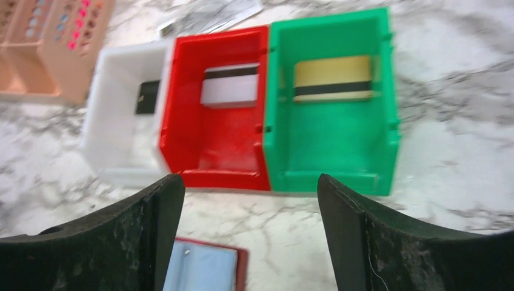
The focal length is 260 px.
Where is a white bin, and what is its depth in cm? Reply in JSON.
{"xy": [118, 145], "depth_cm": 37.6}
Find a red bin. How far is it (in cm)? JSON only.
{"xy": [211, 136], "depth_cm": 36.0}
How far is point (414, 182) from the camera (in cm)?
28.1
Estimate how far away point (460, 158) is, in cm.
27.4
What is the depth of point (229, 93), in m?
0.348
